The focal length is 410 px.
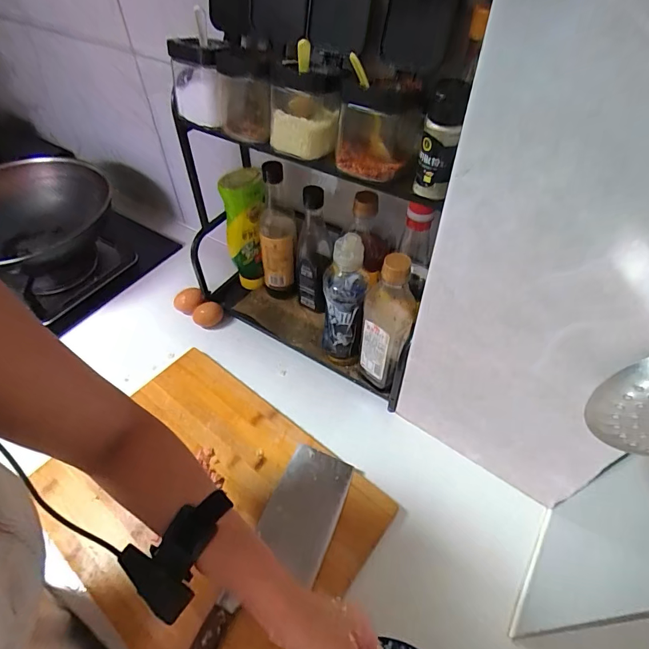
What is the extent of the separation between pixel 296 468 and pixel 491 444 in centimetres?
26.1

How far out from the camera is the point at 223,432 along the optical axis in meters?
0.61

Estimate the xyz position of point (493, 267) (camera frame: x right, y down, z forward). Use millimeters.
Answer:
(150, -51, 364)

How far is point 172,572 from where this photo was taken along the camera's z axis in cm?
35.3

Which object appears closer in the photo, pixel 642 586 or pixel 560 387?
pixel 560 387

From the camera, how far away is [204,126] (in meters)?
0.52

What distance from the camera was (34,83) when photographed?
0.89 meters

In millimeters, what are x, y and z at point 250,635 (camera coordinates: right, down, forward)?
(-81, 340, 448)

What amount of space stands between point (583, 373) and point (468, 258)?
150mm

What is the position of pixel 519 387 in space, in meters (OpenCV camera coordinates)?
(0.208, 0.068, 0.440)

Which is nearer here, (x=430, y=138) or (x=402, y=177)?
(x=430, y=138)

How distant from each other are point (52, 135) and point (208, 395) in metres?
0.81

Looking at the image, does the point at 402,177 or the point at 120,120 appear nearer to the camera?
the point at 402,177

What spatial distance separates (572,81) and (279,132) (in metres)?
0.31

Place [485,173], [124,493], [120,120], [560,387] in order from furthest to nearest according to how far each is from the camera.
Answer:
[120,120]
[560,387]
[124,493]
[485,173]

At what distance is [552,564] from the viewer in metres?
0.53

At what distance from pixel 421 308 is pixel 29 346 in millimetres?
358

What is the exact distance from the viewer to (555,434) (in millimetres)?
447

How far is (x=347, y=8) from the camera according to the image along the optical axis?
0.44 meters

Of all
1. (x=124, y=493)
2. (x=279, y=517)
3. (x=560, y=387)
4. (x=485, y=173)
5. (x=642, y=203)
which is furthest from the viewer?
(x=279, y=517)

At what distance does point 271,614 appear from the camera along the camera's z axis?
334 mm

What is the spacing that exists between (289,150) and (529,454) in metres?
0.46

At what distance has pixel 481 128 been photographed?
296 mm
